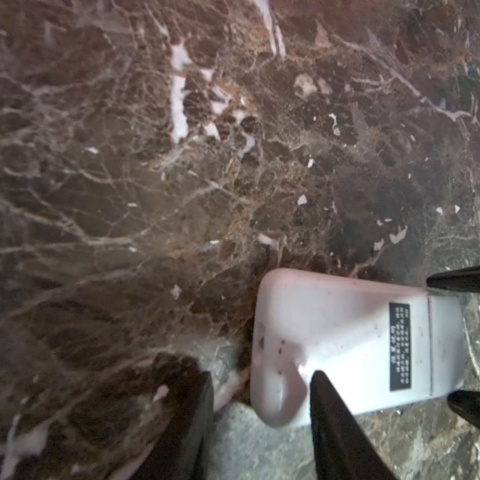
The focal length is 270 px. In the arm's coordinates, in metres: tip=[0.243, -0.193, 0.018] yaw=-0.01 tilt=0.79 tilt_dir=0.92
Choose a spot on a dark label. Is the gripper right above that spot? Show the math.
Dark label: at (399, 309)
Spot straight below the gripper: (255, 387)
Offset right in the picture ≈ 0.078 m
Offset up in the picture ≈ 0.020 m
Picture right, in the arm's axes = (cos(yaw), sin(yaw)) = (cos(-0.01), sin(-0.01)) = (1.000, -0.010)
Picture up, in the arm's axes = (-sin(yaw), cos(yaw)) = (0.010, 1.000)
Move = offset right * picture right + offset up * picture up = 0.078 * (1.000, -0.010) + 0.020 * (0.010, 1.000) = (0.078, 0.019) m
Goal = tip + move = (0.243, -0.193) + (0.078, 0.019) = (0.321, -0.174) m
Distance to move = sqrt(0.078^2 + 0.019^2) = 0.080 m
Lined up (within 0.02 m)? 0.080 >= 0.02, so no
